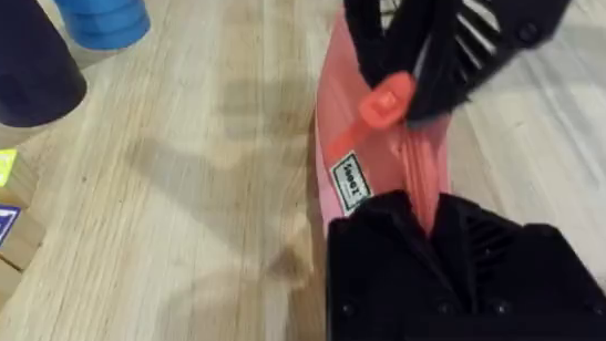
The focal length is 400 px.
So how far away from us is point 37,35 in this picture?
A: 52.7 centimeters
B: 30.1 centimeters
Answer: B
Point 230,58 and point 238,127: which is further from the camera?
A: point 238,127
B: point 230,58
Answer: B
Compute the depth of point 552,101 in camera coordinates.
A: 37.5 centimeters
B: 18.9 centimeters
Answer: A
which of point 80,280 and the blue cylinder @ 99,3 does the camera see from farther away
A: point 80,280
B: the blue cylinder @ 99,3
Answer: B
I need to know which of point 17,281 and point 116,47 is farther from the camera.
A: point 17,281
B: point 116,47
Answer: B
